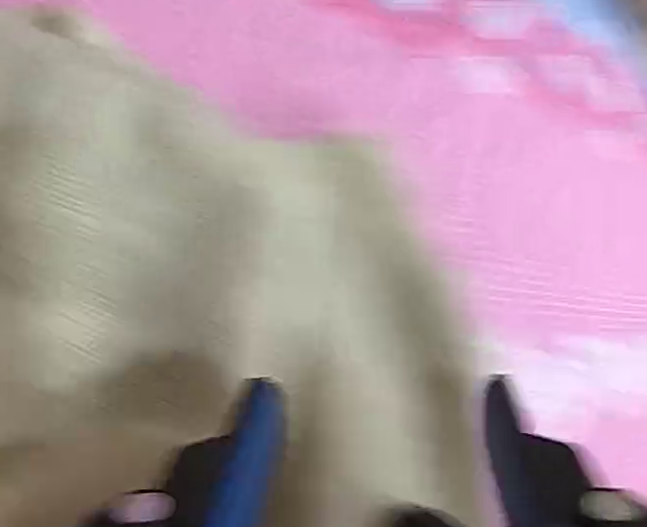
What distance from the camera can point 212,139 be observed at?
0.225 m

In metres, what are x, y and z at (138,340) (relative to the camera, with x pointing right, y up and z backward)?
(-0.063, -0.026, -0.197)

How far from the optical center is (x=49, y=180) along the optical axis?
0.187 metres

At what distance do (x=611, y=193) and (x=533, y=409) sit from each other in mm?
236

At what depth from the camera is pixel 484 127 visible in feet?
1.257

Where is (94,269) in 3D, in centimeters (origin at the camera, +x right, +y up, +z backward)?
(-7.6, -0.3, -19.3)

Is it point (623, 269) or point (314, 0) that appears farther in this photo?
point (623, 269)

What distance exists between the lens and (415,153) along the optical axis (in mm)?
333

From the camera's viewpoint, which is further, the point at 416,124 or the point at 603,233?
the point at 603,233

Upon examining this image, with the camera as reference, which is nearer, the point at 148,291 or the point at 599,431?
the point at 148,291

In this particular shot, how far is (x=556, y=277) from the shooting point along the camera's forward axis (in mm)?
390

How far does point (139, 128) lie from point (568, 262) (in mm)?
313

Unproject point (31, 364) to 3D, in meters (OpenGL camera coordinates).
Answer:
(-0.093, -0.032, -0.175)

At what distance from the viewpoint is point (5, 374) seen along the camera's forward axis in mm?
170

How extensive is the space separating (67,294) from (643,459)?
0.428m

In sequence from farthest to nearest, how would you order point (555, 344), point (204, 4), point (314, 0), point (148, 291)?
point (555, 344)
point (314, 0)
point (204, 4)
point (148, 291)

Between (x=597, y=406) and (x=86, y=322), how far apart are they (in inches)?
13.38

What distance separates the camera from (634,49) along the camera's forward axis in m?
0.588

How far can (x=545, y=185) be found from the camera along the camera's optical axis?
0.411m

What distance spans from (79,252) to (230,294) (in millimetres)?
57

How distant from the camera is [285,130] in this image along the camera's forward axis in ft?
0.902

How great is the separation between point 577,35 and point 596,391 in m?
0.326

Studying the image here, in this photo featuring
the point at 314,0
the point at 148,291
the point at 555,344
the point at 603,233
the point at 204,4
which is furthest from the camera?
the point at 603,233
